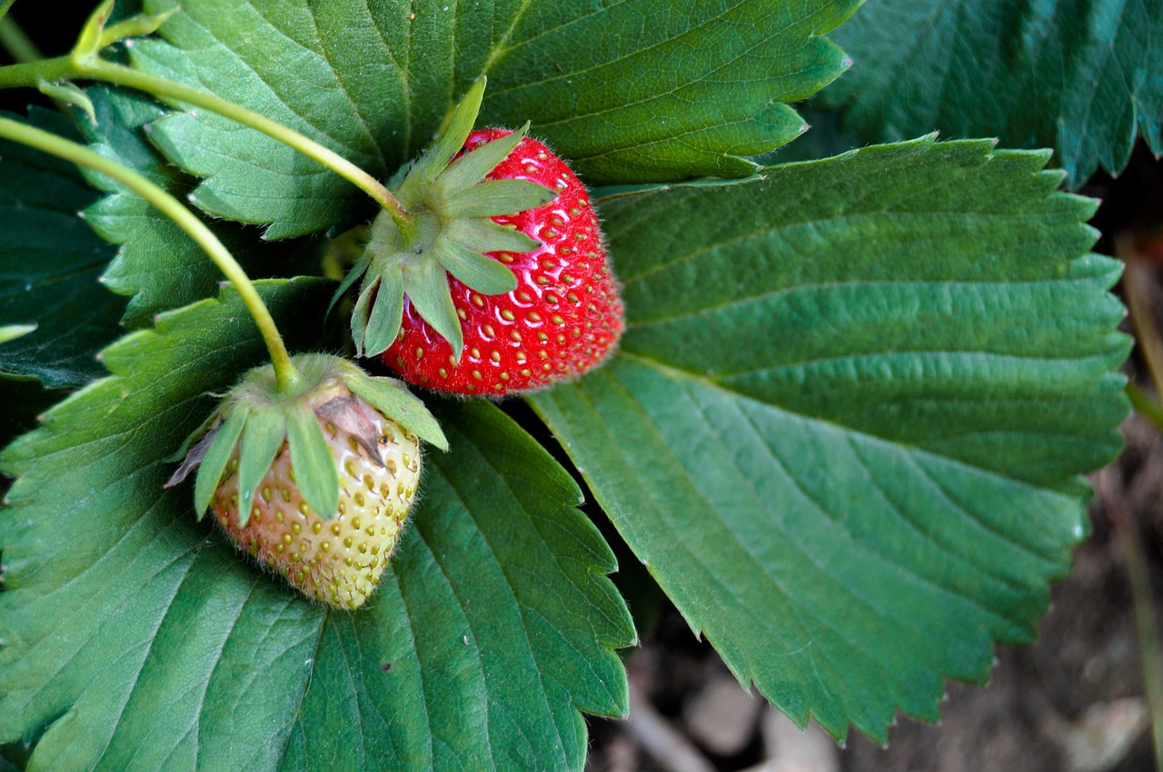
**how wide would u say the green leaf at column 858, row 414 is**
6.5 cm.

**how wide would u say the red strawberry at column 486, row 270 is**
3.5 cm.

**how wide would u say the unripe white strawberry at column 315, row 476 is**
2.7 cm.

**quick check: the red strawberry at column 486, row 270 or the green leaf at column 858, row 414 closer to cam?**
The red strawberry.

